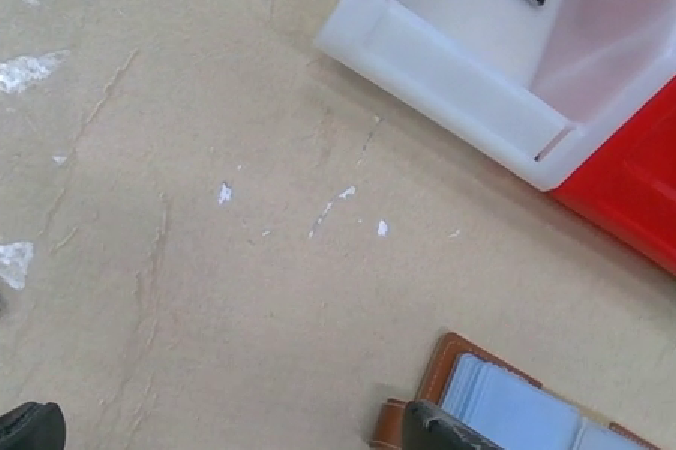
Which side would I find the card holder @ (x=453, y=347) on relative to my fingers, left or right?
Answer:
Right.
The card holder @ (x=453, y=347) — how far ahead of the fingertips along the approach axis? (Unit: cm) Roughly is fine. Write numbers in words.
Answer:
Ten centimetres.
